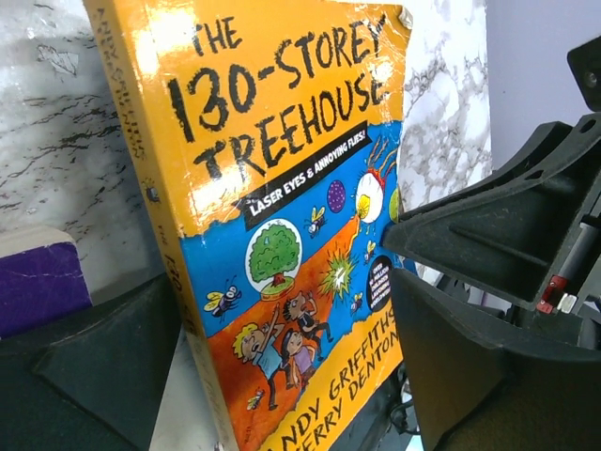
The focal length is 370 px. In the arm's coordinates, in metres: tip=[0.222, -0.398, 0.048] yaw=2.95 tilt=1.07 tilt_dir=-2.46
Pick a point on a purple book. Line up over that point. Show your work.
Purple book: pixel (42, 284)
Going straight down, the gripper lands at: (286, 276)
Offset right in the picture ≈ -0.080 m
Offset up in the picture ≈ 0.011 m, after correcting for the viewing angle (in raw pixels, the point is below the landing spot)
Picture right, in the arm's axes = (cos(yaw), sin(yaw)) = (cos(2.95), sin(2.95)) = (-0.982, 0.190)
Picture up, in the arm's axes = (-sin(yaw), cos(yaw)) = (-0.190, -0.982)
Move = offset right × picture right + offset up × picture up = -0.080 × (-0.982, 0.190) + 0.011 × (-0.190, -0.982) = (0.076, -0.026) m
Goal = tip + move = (0.222, -0.398) + (0.076, -0.026) = (0.298, -0.424) m
Distance to move = √(0.076² + (-0.026)²) = 0.080 m
Already lined up (within 0.02 m)? 0.080 ≥ 0.02, so no
